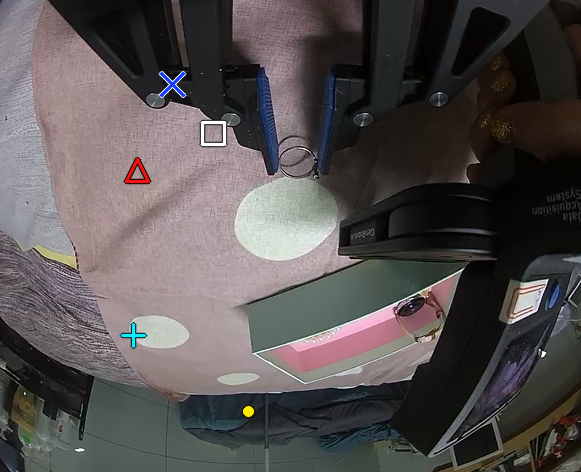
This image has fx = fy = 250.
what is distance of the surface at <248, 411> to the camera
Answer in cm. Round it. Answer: Looks like 73 centimetres.
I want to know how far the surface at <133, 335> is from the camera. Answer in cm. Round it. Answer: Looks like 22 centimetres.
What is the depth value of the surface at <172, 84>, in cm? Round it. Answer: Depth: 6 centimetres.
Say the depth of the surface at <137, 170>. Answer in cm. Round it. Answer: Estimated at 12 centimetres.
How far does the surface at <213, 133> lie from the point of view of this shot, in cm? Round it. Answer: Approximately 12 centimetres.
